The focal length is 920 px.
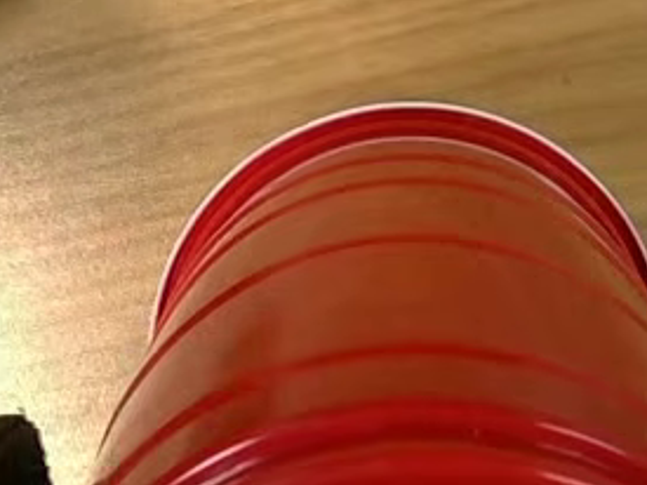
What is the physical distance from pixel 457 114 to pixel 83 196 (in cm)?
7.2

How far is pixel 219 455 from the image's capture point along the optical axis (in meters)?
0.074

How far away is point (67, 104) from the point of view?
17.4 centimetres

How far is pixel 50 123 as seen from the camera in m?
0.174

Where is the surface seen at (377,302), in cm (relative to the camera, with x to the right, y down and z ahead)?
(0.6, 0.6, 9.2)

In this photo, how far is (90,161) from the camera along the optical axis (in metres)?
0.175

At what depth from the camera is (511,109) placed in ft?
0.547

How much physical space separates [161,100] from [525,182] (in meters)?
0.069

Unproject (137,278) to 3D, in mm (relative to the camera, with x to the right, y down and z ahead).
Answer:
(-35, 6, 179)

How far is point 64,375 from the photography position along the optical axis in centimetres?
18.3

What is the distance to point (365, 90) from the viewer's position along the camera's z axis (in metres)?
0.168

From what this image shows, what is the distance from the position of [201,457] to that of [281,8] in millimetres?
110

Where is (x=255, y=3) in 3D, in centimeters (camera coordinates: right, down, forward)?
(-1.3, -4.4, 16.7)

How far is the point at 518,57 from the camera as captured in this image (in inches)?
6.48

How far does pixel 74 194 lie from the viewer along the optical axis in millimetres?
177

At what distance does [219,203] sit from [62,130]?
0.033 metres

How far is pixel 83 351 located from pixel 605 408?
0.126 m
